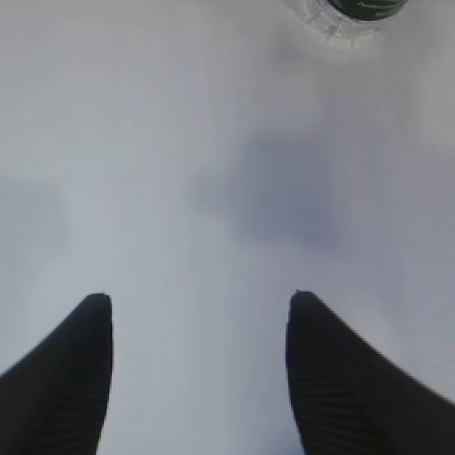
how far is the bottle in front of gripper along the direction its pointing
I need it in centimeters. 20.1 cm
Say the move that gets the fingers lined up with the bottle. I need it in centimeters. right 8.5 cm; up 7.3 cm
